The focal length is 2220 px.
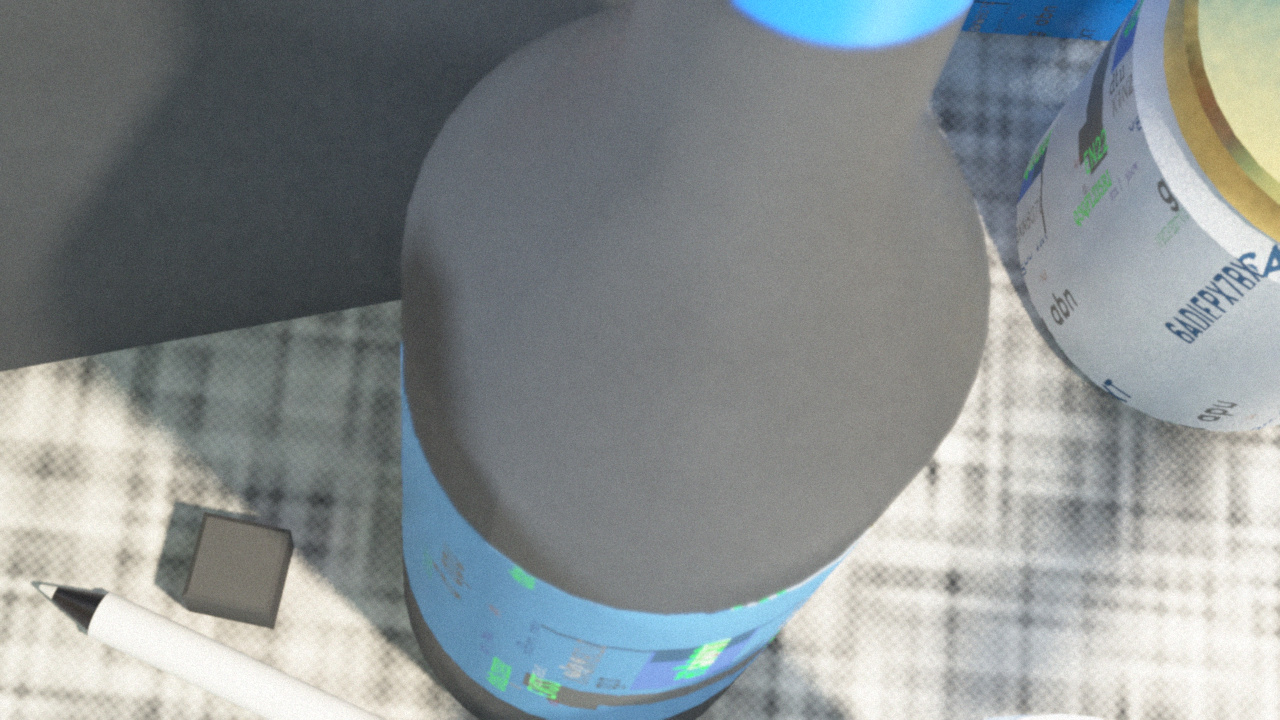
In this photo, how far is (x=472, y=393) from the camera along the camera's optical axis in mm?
268

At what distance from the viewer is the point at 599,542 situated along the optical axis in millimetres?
272

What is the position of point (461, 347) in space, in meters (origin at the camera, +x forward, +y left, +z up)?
(0.267, 0.021, 0.002)

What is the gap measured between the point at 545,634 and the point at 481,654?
4.8 cm

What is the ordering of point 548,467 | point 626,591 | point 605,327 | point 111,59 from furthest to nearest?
point 111,59 → point 626,591 → point 548,467 → point 605,327

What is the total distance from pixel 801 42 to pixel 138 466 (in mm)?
297

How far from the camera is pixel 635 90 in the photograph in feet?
0.719

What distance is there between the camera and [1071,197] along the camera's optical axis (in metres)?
0.447

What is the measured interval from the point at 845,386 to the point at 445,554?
0.106 m

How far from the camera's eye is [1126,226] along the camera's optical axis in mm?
425

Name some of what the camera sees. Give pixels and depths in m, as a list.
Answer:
- block (238, 570): 0.435 m

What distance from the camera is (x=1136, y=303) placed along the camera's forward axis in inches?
17.27

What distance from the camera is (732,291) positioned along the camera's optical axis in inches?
9.26

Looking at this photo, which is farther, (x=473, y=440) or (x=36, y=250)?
(x=36, y=250)

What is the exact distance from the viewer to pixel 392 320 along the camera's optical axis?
0.472m

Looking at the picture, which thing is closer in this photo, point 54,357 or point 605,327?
point 605,327

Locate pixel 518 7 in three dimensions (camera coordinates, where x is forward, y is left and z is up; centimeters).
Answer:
(35.1, 1.9, 5.6)

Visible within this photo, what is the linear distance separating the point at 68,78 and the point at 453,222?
0.101 metres
